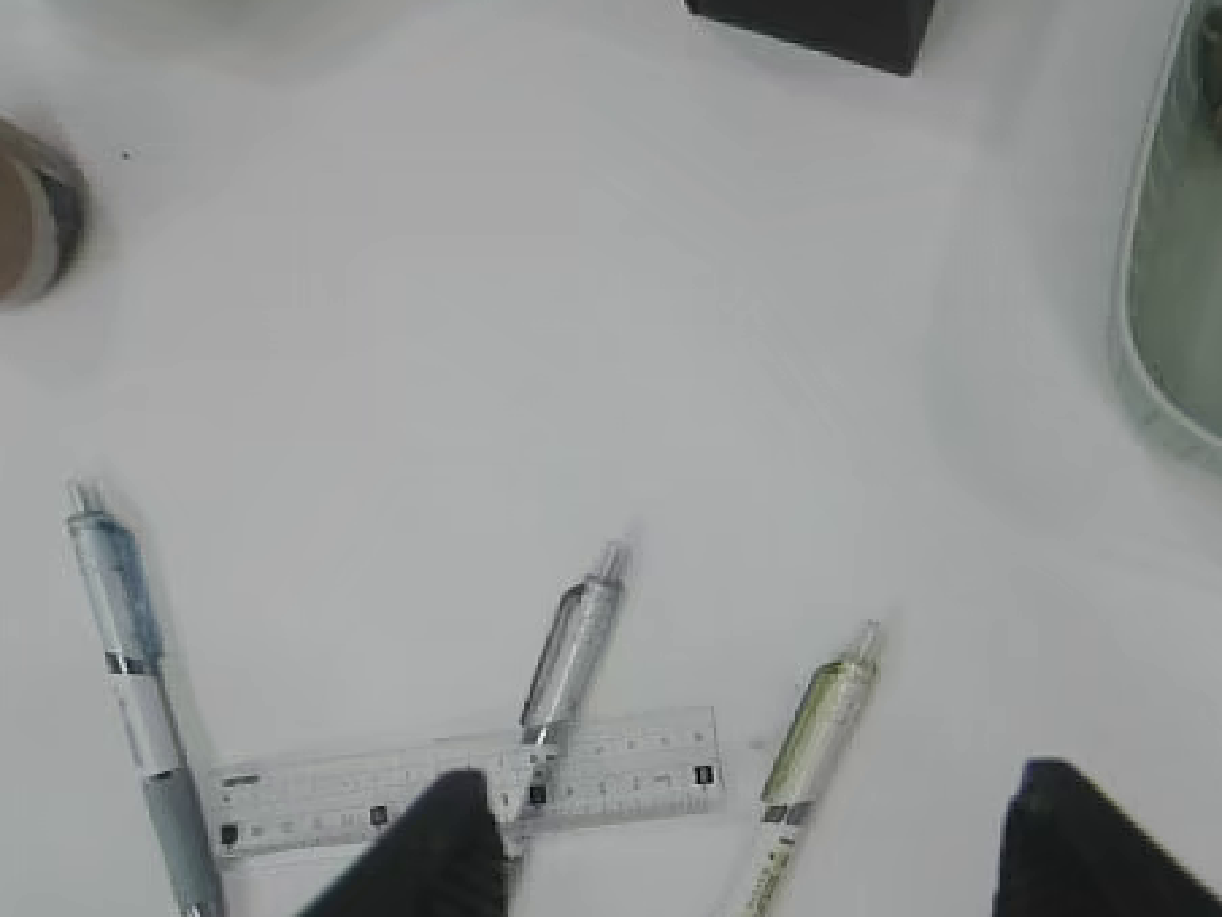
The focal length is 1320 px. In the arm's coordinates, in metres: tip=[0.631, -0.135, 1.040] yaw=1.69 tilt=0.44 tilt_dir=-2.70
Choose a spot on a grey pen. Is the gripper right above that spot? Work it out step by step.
Grey pen: pixel (112, 569)
Where the gripper would land: (861, 602)
Error right in the picture ≈ -0.227 m
Error up in the picture ≈ 0.009 m
Picture right, in the arm's axes = (cos(yaw), sin(yaw)) = (cos(1.69), sin(1.69)) = (-0.119, 0.993)
Picture up, in the arm's axes = (-sin(yaw), cos(yaw)) = (-0.993, -0.119)
Move = error right · picture right + error up · picture up = -0.227 · (-0.119, 0.993) + 0.009 · (-0.993, -0.119) = (0.018, -0.226) m
Target = tip + move = (0.631, -0.135) + (0.018, -0.226) = (0.649, -0.361) m
Length of the move = √(0.018² + (-0.226)²) = 0.227 m
Lined up (within 0.02 m)? 0.227 ≥ 0.02, so no
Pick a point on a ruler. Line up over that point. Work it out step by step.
Ruler: pixel (639, 766)
Where the gripper would land: (861, 602)
Error right in the picture ≈ -0.064 m
Error up in the picture ≈ -0.049 m
Picture right, in the arm's axes = (cos(yaw), sin(yaw)) = (cos(1.69), sin(1.69)) = (-0.119, 0.993)
Picture up, in the arm's axes = (-sin(yaw), cos(yaw)) = (-0.993, -0.119)
Move = error right · picture right + error up · picture up = -0.064 · (-0.119, 0.993) + (-0.049) · (-0.993, -0.119) = (0.056, -0.058) m
Target = tip + move = (0.631, -0.135) + (0.056, -0.058) = (0.687, -0.193) m
Length of the move = √(0.056² + (-0.058)²) = 0.081 m
Already lined up (within 0.02 m)? 0.081 ≥ 0.02, so no
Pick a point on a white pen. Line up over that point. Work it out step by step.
White pen: pixel (834, 704)
Where the gripper would land: (861, 602)
Error right in the picture ≈ -0.007 m
Error up in the picture ≈ -0.028 m
Picture right, in the arm's axes = (cos(yaw), sin(yaw)) = (cos(1.69), sin(1.69)) = (-0.119, 0.993)
Picture up, in the arm's axes = (-sin(yaw), cos(yaw)) = (-0.993, -0.119)
Move = error right · picture right + error up · picture up = -0.007 · (-0.119, 0.993) + (-0.028) · (-0.993, -0.119) = (0.029, -0.004) m
Target = tip + move = (0.631, -0.135) + (0.029, -0.004) = (0.660, -0.139) m
Length of the move = √(0.029² + (-0.004)²) = 0.029 m
Already lined up (within 0.02 m)? 0.029 ≥ 0.02, so no
